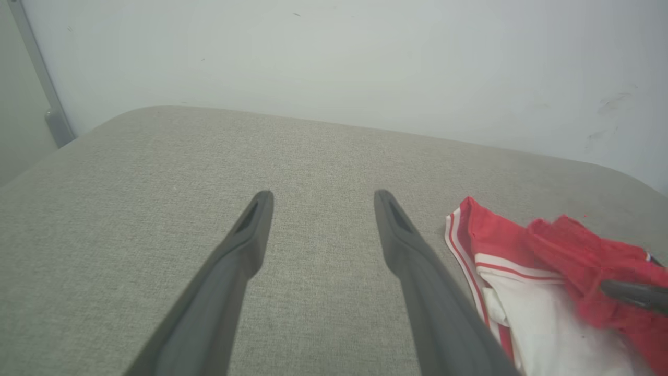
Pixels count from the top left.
Measured from the camera, point (437,132) is 68 cm away.
Between point (388,331) and point (86,156), the one more in the foreground is point (388,331).
A string stretched from point (437,132) to point (445,22) would measure 26 cm.
The z-distance from the camera to point (148,142) is 34 cm.
